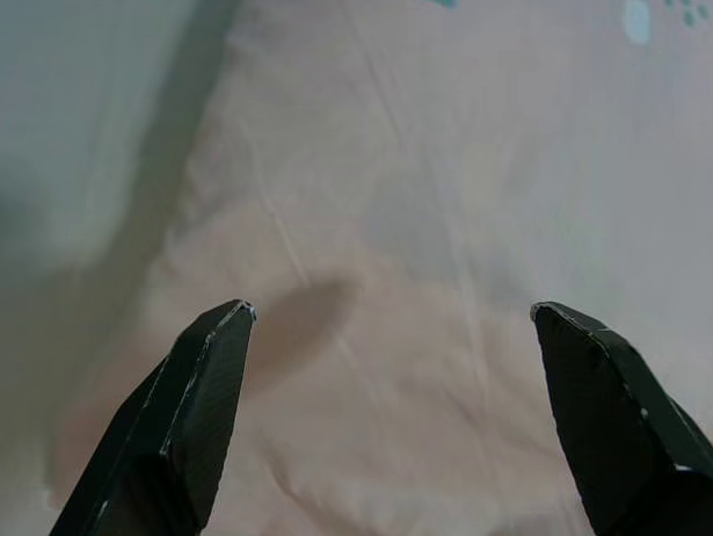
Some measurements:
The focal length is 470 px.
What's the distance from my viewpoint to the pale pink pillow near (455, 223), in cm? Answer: 17.2 centimeters
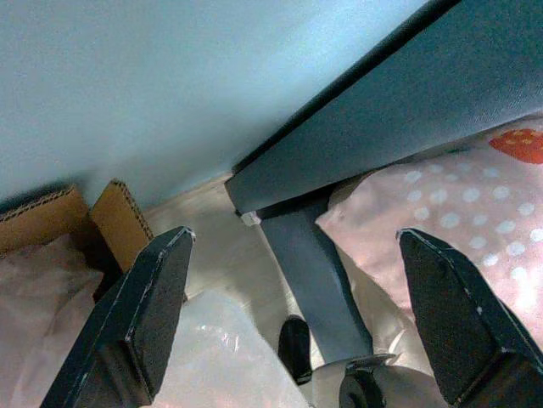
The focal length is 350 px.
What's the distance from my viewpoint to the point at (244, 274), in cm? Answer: 72.2 centimeters
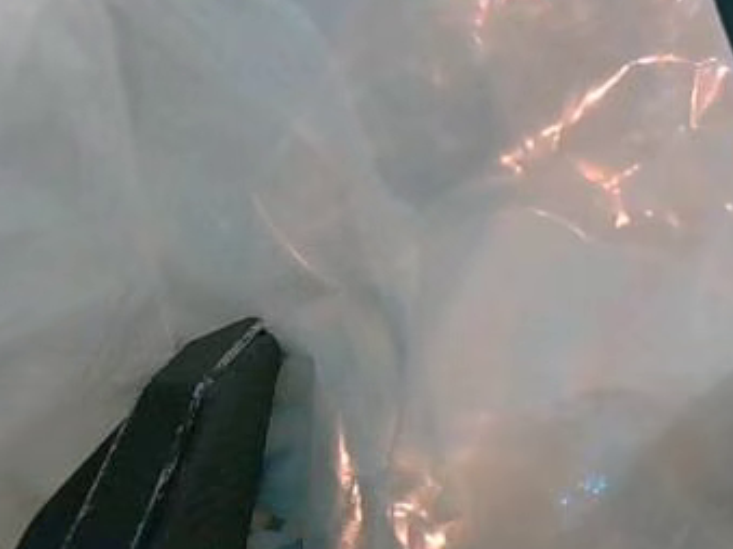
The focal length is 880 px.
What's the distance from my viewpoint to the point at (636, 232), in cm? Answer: 10.5 centimeters
